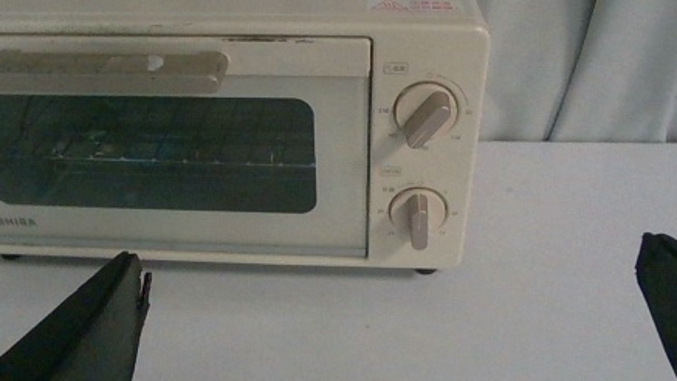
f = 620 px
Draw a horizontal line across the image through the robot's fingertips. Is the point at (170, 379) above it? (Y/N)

N

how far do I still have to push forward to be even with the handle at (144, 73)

0.219 meters

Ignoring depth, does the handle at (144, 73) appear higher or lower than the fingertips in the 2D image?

higher

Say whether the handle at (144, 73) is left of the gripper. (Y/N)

Y

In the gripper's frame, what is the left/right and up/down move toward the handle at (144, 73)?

left 0.099 meters, down 0.073 meters

